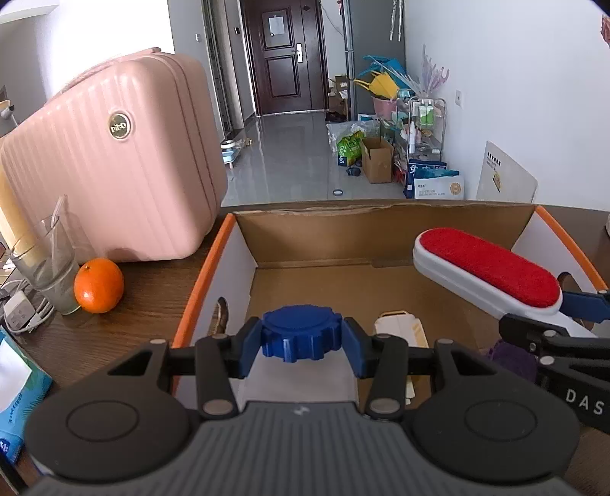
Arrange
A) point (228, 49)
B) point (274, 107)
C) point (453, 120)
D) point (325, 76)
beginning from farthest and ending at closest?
point (274, 107)
point (325, 76)
point (228, 49)
point (453, 120)

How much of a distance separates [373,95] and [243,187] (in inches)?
57.02

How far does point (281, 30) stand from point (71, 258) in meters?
4.59

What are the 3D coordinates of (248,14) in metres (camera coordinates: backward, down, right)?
(-3.174, -3.675, -0.829)

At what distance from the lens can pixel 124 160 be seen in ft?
0.75

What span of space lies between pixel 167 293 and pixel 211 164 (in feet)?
0.54

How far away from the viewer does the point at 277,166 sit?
8.440 feet

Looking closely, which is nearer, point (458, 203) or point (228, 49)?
point (458, 203)

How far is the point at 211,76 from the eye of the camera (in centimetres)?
270.3

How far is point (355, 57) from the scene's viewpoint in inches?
87.62

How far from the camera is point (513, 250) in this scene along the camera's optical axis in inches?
10.73

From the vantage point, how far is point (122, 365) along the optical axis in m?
0.07

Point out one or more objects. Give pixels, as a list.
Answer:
- clear glass (57, 275)

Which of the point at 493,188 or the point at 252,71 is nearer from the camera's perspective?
the point at 493,188

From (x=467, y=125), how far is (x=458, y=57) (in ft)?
1.45

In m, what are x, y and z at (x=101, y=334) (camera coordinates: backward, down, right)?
(-0.250, 0.089, -0.224)

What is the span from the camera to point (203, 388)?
6.6cm

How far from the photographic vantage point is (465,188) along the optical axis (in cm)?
142.4
